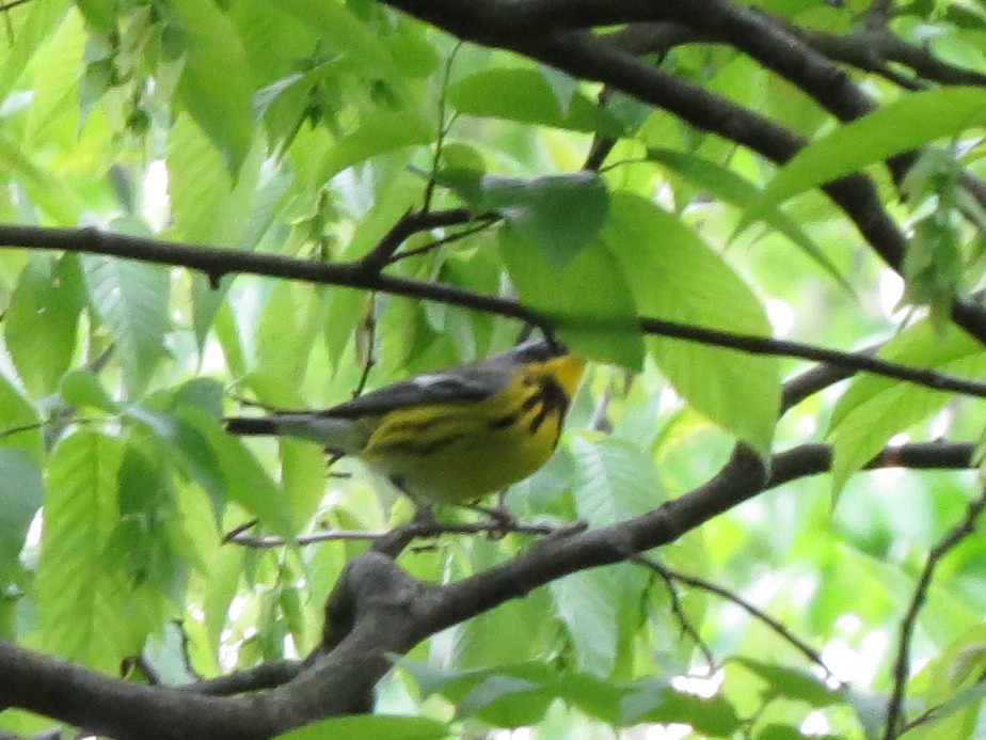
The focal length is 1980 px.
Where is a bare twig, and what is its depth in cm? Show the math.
Position in the image: (742, 604)
Edges: (635, 555), (840, 681)
Apparent size = sqrt((840 - 635)^2 + (681 - 555)^2) = 241 px
Physical size: about 7.2 cm
Depth = focal length * physical size / apparent size = 1980 * 7.2 / 241 = 59.2 cm
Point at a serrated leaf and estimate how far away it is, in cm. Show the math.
Position in the image: (697, 302)
Edges: (624, 193), (769, 445)
Apparent size = sqrt((769 - 624)^2 + (445 - 193)^2) = 291 px
Physical size: about 7.5 cm
Depth = focal length * physical size / apparent size = 1980 * 7.5 / 291 = 51.0 cm
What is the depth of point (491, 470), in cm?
93.5
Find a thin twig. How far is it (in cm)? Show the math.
Position in the image: (398, 531)
Edges: (228, 540), (565, 528)
Apparent size = sqrt((565 - 228)^2 + (540 - 528)^2) = 337 px
Physical size: about 11.8 cm
Depth = focal length * physical size / apparent size = 1980 * 11.8 / 337 = 69.3 cm
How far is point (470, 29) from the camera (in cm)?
49.5
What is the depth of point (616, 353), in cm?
49.8
